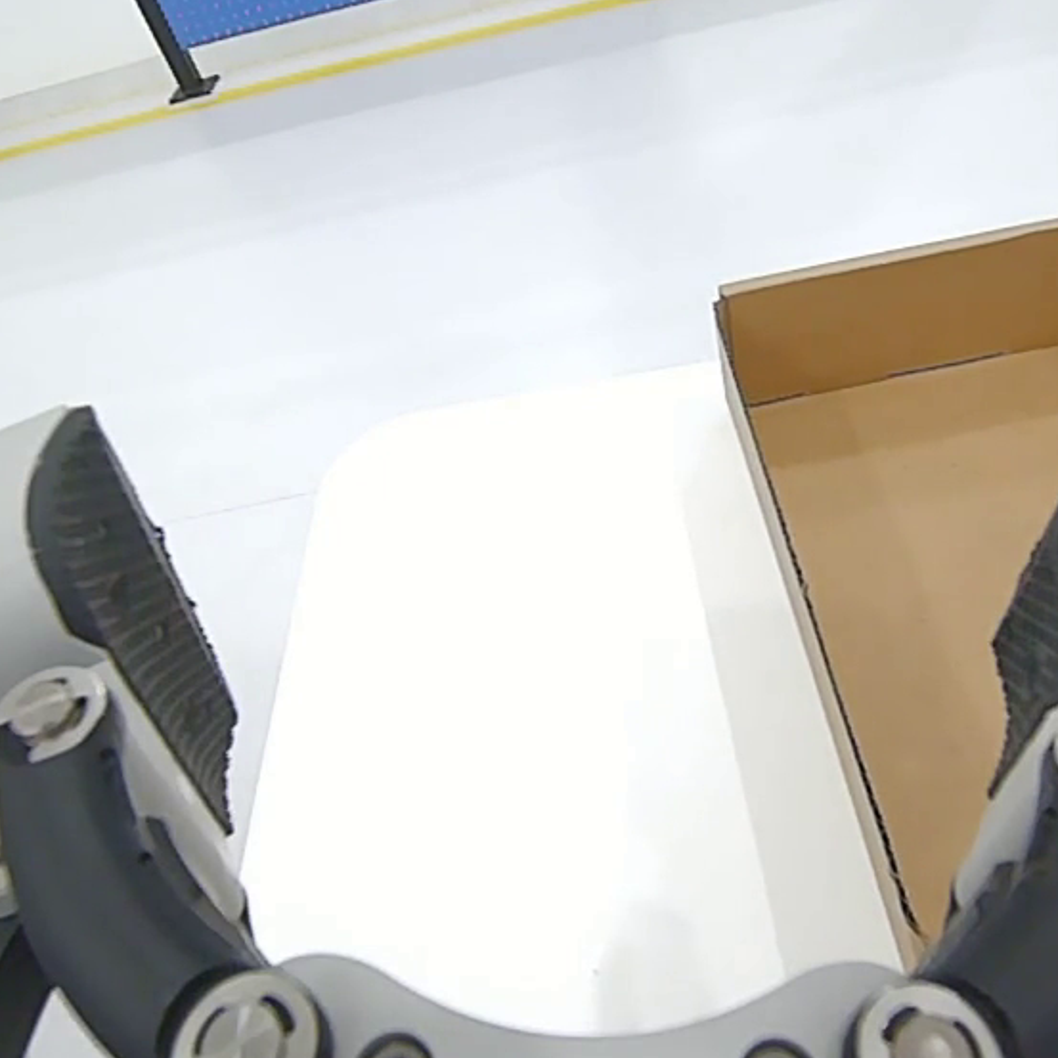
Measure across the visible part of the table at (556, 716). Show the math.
Physical size ≈ 20.8 cm
Edges: (254, 805), (801, 645)
Size in pixels = sqrt((801 - 254)^2 + (805 - 645)^2) = 570 px
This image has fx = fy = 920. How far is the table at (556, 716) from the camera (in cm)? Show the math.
Distance from the camera = focal length * physical size / size in pixels = 920 * 20.8 / 570 = 33.6 cm
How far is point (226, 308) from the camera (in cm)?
179.8
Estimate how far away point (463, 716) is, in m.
0.34
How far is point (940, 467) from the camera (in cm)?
38.0
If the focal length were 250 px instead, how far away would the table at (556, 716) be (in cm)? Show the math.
Distance from the camera = focal length * physical size / size in pixels = 250 * 20.8 / 570 = 9.1 cm
